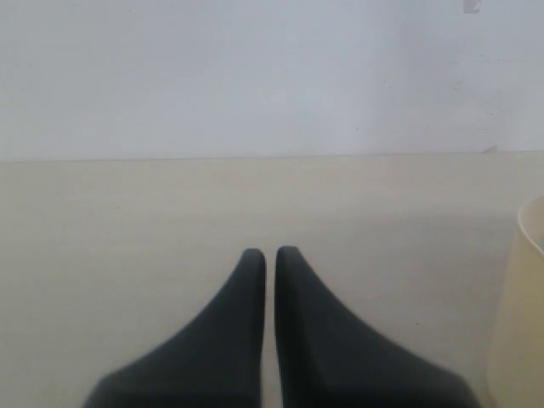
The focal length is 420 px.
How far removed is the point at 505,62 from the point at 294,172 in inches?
13.92

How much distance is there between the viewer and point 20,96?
65.0cm

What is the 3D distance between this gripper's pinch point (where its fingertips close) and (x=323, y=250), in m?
0.347

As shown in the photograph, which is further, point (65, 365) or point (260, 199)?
point (260, 199)

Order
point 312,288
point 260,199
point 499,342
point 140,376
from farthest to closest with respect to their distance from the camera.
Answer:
1. point 260,199
2. point 499,342
3. point 312,288
4. point 140,376

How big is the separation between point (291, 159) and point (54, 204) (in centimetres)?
35.9

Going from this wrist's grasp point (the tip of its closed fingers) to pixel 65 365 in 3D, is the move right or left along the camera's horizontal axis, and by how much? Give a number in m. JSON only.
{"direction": "left", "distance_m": 0.170}

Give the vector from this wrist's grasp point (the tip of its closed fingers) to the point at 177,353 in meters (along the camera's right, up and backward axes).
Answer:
(-0.016, 0.006, 0.054)

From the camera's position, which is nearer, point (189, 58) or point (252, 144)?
point (189, 58)

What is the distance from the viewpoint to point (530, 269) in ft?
0.803

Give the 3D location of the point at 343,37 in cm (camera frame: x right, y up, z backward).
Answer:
(10.6, 21.2, -60.5)

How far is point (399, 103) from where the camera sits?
66.7cm

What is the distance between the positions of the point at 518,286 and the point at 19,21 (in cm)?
66.3

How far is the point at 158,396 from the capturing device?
0.050m

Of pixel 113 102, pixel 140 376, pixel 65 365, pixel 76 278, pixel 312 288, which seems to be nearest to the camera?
pixel 140 376

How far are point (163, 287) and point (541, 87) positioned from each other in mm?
631

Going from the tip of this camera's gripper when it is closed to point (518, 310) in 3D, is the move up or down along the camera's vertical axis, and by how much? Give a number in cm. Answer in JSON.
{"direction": "down", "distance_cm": 4.5}

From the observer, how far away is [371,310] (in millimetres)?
382

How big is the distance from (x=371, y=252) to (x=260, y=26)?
1.146 ft

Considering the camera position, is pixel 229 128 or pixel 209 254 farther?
pixel 229 128

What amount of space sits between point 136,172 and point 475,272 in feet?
1.610

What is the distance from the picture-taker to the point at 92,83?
0.641 meters

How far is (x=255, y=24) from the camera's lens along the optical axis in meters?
0.592

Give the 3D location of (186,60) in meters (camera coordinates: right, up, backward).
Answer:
(-0.124, 0.184, -0.621)

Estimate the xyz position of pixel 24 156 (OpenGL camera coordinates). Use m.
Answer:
(-0.409, 0.047, -0.703)

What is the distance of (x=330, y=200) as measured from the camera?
0.570 m

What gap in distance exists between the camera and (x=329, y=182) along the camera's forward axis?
61.7cm
